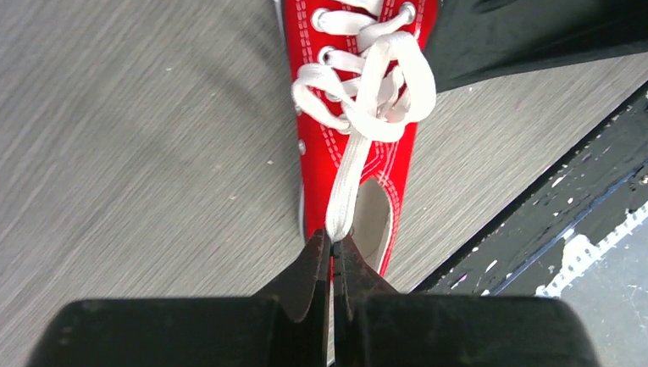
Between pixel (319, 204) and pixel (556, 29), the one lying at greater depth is pixel (319, 204).
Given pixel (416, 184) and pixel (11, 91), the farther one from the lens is pixel (416, 184).
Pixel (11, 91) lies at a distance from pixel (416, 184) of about 24.7cm.
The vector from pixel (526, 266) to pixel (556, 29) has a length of 28.3cm.
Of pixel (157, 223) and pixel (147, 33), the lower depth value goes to pixel (147, 33).
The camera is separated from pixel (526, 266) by 33.4cm.
